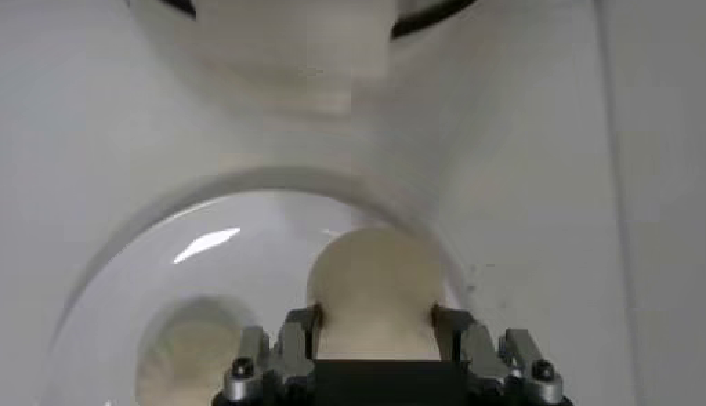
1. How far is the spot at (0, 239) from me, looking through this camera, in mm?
347 millimeters
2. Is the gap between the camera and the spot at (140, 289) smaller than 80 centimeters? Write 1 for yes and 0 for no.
1
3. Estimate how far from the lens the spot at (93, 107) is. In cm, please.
37.3 centimeters
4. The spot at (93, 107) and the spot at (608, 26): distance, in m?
0.479 meters
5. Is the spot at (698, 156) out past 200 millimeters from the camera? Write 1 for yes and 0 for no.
1
